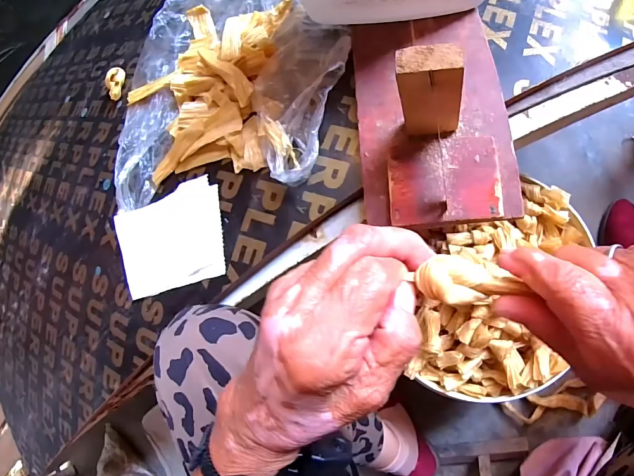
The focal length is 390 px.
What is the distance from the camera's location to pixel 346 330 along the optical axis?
0.140m

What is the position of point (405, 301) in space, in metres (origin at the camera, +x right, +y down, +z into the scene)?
(0.038, 0.027, 0.164)

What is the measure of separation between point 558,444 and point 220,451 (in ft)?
1.879

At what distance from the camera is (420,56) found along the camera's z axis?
0.203 metres

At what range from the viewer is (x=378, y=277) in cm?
14.9

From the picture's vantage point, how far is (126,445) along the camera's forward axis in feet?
2.712

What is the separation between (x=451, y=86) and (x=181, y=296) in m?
0.288

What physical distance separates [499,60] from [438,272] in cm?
24.4

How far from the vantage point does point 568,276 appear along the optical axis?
12.0 cm

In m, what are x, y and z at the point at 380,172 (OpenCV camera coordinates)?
(0.047, -0.050, 0.295)

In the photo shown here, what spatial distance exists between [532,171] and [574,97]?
38.8 centimetres

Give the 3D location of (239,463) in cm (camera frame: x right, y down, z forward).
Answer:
(-4.8, 11.8, 18.4)

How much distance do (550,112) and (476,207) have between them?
0.129 metres

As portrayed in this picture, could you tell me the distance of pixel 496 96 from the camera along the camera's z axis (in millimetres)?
279

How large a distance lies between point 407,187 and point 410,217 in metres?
0.022

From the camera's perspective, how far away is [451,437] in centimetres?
59.7

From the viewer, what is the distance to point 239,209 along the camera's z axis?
1.129 feet

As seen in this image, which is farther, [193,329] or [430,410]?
[430,410]

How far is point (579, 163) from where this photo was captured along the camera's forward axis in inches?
23.55
